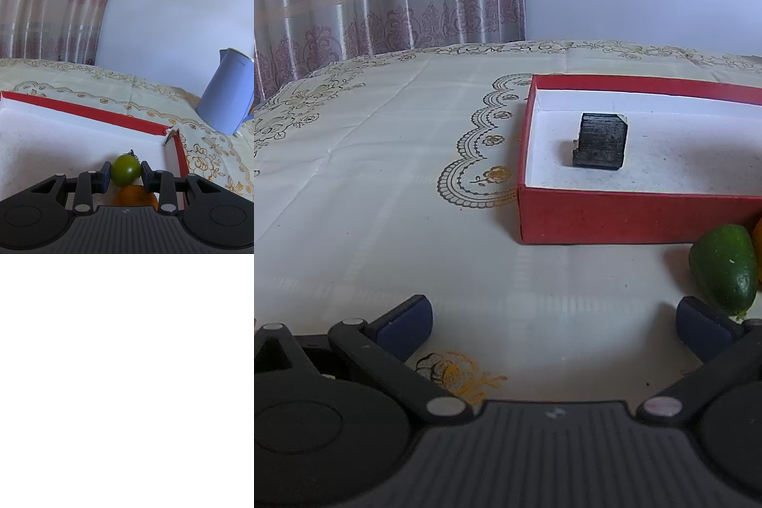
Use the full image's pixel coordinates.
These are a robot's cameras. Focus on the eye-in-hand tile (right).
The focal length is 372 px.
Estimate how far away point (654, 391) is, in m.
0.121
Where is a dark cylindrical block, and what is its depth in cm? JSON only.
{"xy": [598, 142], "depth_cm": 22.6}
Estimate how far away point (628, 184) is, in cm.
23.1
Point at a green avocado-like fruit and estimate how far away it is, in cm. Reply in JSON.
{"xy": [724, 268], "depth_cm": 14.4}
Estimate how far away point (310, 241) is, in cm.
18.6
